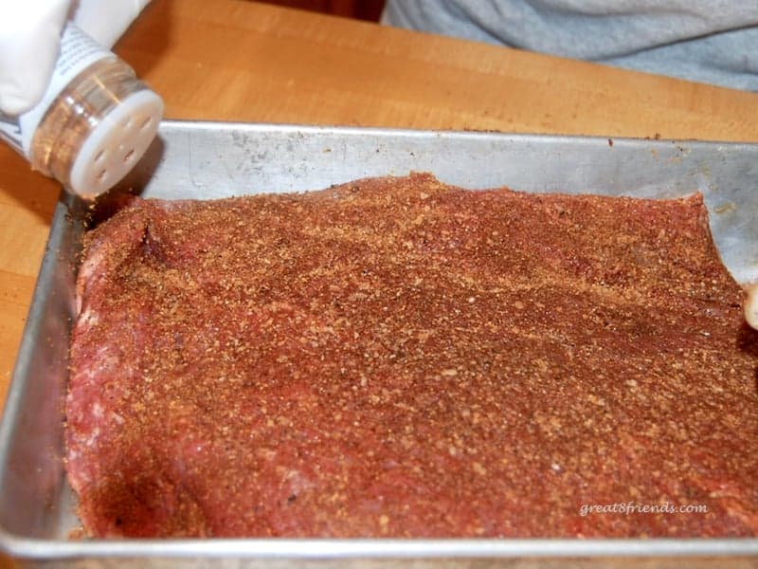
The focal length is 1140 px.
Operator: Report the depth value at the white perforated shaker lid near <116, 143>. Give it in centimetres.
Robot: about 38 centimetres
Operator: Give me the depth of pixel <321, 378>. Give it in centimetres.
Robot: about 39 centimetres
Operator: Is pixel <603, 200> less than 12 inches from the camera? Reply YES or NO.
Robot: NO
